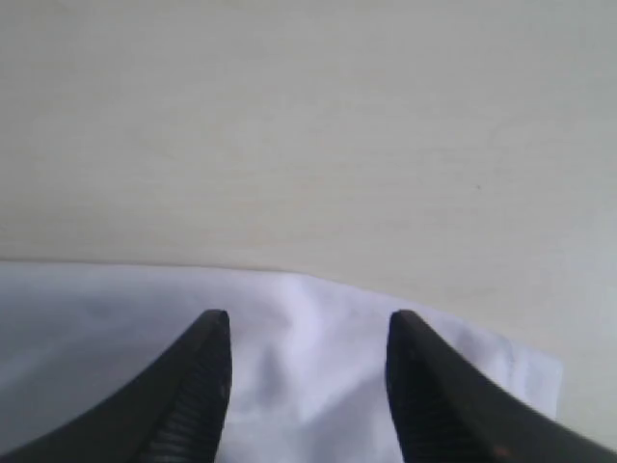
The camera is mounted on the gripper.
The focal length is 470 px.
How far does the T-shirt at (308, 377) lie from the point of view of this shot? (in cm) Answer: about 17 cm
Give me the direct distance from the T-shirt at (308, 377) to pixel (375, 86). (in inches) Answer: about 4 in
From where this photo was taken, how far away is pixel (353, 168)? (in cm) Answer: about 18 cm
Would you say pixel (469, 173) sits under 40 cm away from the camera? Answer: yep
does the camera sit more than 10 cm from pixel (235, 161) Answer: yep
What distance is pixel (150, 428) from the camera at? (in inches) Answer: about 3 in
